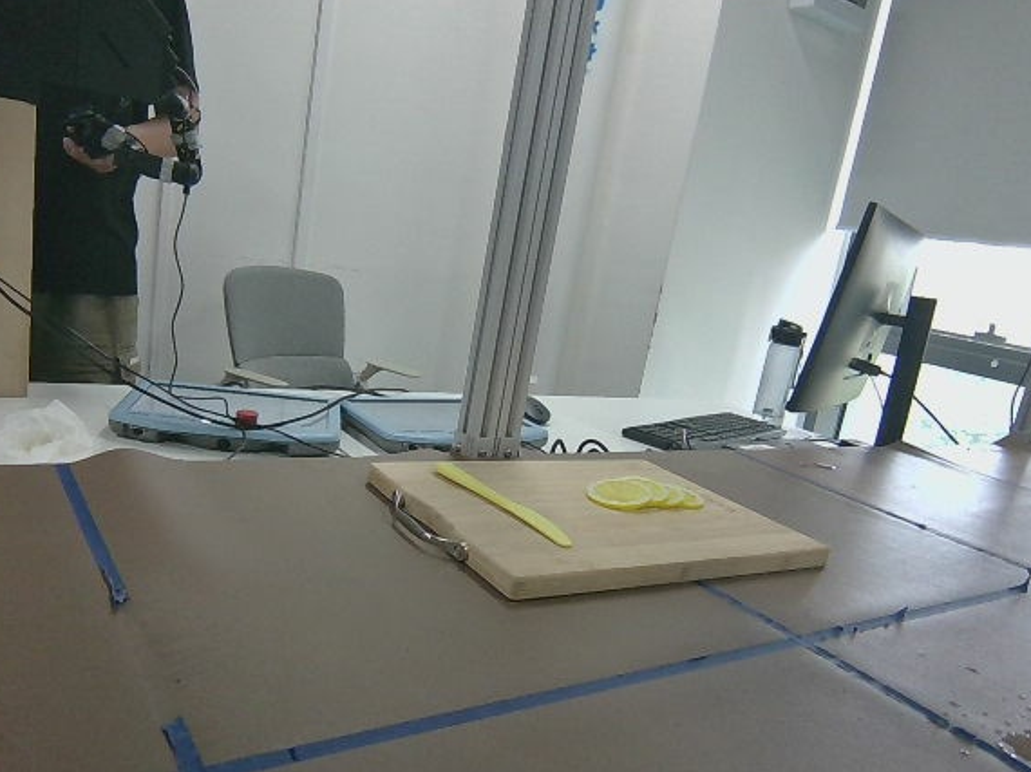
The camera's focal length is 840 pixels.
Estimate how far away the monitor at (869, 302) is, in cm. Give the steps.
Physical size ≈ 31.5 cm
Endpoints: (827, 409), (902, 221)
Size in the image = √((902 − 827)² + (409 − 221)²) = 202 px
Distance from the camera = focal length × physical size ÷ size in the image = 840 × 31.5 ÷ 202 = 131.0 cm
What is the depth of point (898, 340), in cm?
149.7
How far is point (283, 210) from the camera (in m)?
2.641
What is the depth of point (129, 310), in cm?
162.3
